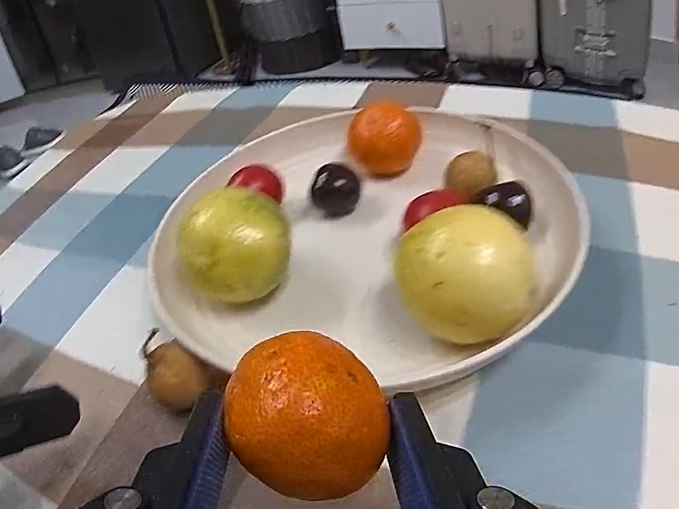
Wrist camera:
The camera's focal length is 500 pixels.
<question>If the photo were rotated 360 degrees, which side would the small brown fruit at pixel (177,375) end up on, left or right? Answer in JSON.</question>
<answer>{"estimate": "left"}</answer>
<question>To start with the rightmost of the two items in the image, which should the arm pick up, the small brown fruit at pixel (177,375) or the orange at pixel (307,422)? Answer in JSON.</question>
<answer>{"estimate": "the orange"}</answer>
